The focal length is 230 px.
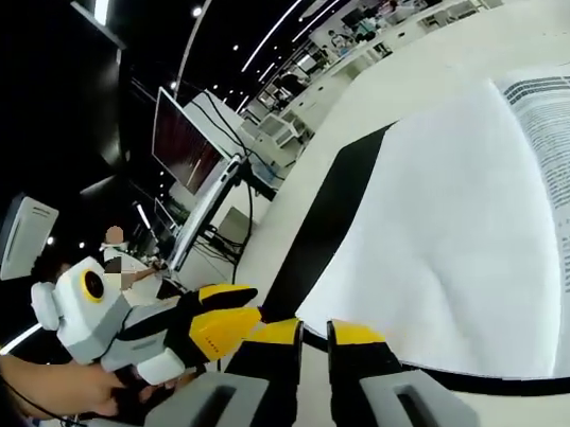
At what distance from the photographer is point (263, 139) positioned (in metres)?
3.391

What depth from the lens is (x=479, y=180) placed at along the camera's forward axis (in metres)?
0.118

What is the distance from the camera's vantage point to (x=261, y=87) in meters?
4.801

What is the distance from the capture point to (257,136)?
3.472 meters

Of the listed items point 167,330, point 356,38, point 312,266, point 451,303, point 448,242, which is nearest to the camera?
point 451,303

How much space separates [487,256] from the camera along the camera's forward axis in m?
0.087

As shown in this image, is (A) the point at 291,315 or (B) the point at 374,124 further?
(B) the point at 374,124

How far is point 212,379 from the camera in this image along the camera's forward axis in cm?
5.3

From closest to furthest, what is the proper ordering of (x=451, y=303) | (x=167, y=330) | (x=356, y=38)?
(x=451, y=303), (x=167, y=330), (x=356, y=38)

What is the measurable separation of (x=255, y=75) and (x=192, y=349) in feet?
18.805

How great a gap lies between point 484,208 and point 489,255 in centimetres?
3.7

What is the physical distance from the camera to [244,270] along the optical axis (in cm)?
40.4

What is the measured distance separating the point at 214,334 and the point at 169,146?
561 millimetres

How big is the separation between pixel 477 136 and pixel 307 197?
0.922 feet

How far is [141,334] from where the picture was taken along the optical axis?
0.456 feet

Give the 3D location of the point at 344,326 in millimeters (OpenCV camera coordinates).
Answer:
(28, 54, 95)

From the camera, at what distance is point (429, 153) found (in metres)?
0.189

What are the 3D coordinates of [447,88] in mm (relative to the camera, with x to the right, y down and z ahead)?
(236, -196, 232)

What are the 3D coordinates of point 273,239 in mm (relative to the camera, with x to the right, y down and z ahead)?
(-20, 45, 383)

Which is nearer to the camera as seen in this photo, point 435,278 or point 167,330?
point 435,278

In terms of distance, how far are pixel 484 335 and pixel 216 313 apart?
0.160m

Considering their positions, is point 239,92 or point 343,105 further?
point 239,92

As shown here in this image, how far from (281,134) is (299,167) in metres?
2.760
